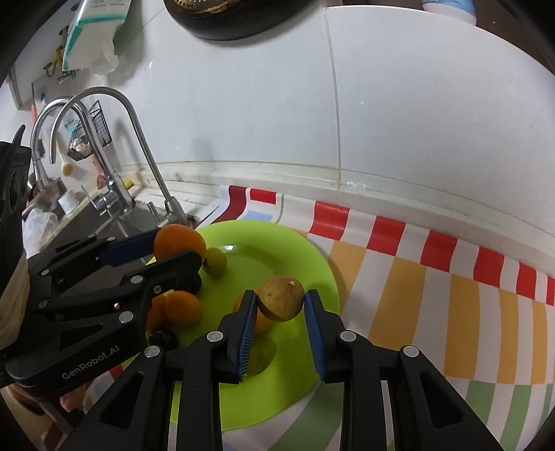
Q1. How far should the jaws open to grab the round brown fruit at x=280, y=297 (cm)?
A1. roughly 2.4cm

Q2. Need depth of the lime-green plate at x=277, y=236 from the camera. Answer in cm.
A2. The camera is 22.5cm from the lime-green plate at x=277, y=236.

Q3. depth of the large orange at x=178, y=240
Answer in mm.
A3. Close to 136mm.

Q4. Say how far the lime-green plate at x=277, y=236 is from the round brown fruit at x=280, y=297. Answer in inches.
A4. That's roughly 4.7in.

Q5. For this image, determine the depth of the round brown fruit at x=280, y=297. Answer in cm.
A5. Close to 11.2cm.

